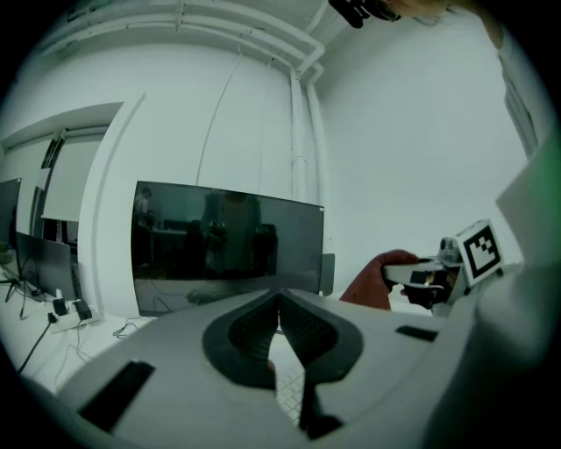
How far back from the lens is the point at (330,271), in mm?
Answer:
667 mm
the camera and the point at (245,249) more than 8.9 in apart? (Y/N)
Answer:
Y
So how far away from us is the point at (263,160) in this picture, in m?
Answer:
0.711 m
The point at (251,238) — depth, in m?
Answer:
0.376 m
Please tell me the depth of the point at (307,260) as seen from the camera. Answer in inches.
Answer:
18.3 in
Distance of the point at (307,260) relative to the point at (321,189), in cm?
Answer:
54.4 cm
